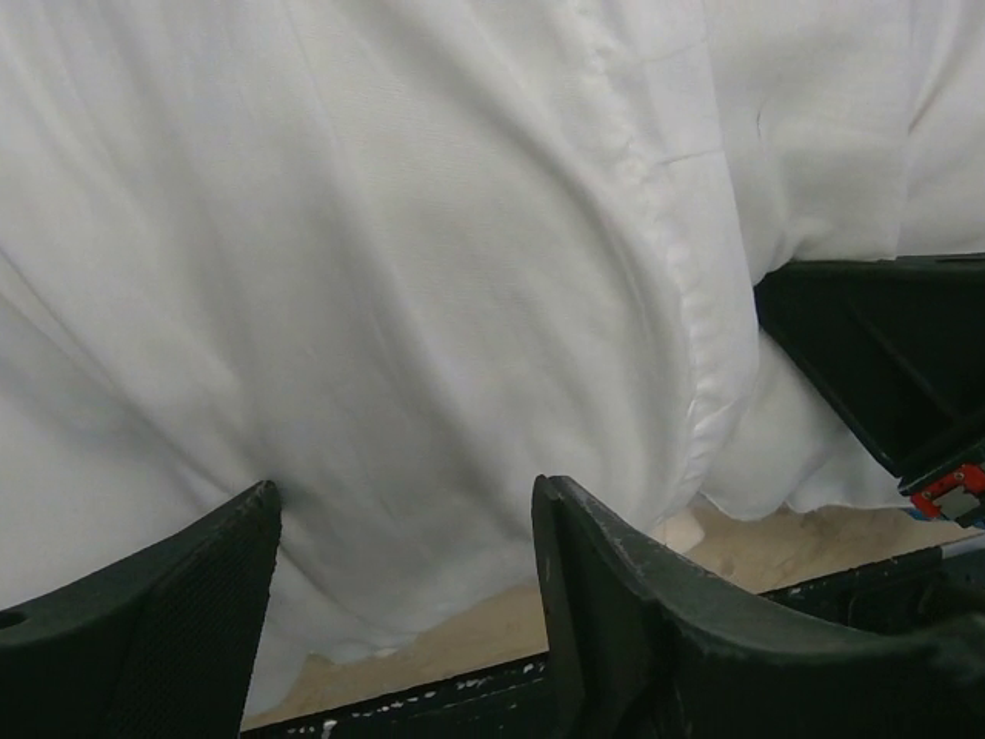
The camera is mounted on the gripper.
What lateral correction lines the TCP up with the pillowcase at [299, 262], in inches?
I'd say 0.9 inches left.
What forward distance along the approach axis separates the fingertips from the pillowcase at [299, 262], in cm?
That'd be 2.8 centimetres.
